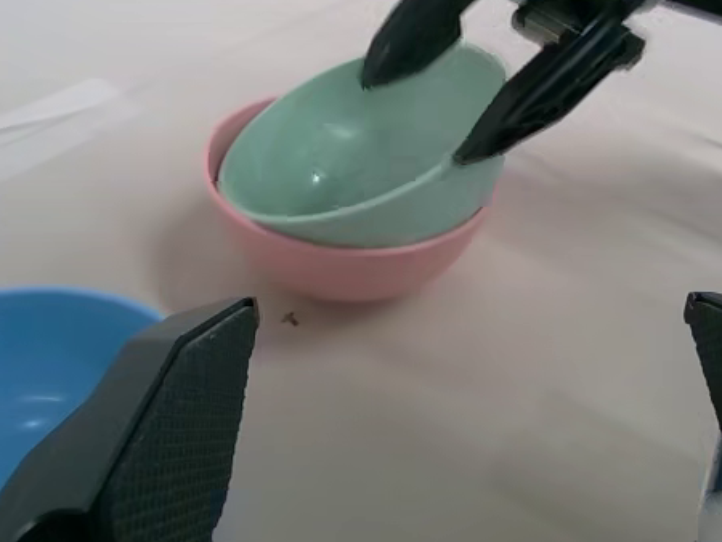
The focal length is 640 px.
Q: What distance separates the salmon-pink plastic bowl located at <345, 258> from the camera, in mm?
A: Approximately 248 mm
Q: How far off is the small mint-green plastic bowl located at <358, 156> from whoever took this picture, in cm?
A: Approximately 31.7 cm
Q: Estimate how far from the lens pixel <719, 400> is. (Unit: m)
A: Approximately 0.088 m
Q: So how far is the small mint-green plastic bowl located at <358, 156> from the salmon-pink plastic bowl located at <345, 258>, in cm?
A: Approximately 8.7 cm
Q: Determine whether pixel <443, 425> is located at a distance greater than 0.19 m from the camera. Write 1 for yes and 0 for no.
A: 1
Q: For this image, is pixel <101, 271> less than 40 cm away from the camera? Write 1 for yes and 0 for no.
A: 1
